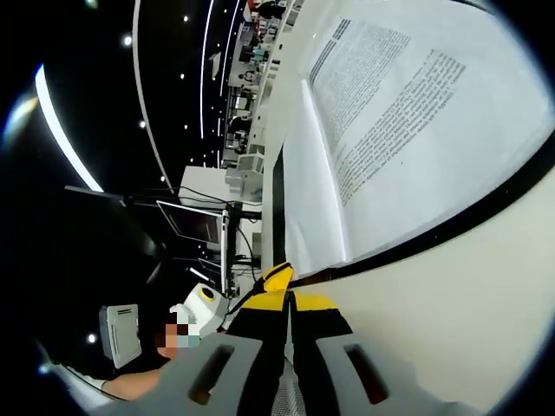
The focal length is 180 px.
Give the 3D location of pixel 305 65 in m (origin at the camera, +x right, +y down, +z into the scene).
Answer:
(0.045, -0.320, 0.303)

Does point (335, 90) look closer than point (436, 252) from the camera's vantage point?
No

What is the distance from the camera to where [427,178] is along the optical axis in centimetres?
6.6

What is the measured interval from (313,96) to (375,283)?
0.24 metres

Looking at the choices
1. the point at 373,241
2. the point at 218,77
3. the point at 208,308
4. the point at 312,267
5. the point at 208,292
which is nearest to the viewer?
the point at 373,241

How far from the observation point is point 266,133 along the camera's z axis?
82.4 cm

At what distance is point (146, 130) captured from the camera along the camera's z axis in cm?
231.3

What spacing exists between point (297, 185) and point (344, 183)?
14.0 centimetres

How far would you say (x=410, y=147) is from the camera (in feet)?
0.25

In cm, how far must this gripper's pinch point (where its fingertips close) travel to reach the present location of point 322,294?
6.7

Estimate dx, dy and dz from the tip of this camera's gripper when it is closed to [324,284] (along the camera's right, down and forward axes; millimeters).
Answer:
(37, 13, 49)

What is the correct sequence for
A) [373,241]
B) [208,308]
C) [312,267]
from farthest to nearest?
[208,308] → [312,267] → [373,241]

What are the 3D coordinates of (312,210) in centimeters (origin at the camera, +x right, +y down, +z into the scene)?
(3.2, -0.2, 20.8)

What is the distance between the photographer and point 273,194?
0.48m

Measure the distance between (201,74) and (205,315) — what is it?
5.65 metres

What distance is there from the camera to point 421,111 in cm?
6.4

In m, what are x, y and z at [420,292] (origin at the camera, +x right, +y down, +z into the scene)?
(0.072, 0.043, 0.071)

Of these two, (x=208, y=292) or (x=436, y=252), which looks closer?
(x=436, y=252)

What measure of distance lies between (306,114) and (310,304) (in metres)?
0.25

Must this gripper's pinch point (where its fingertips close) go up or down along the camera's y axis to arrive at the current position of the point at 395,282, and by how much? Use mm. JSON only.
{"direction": "up", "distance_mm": 19}

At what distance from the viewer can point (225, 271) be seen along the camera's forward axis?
0.50 metres

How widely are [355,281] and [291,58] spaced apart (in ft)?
2.22

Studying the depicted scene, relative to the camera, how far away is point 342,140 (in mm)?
145

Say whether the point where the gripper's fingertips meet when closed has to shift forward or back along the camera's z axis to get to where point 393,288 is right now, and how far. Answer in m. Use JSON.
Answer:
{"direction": "back", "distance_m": 0.034}

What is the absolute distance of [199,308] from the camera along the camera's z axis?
0.22 meters

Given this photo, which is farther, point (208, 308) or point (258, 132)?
point (258, 132)

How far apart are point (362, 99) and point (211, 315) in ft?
1.00
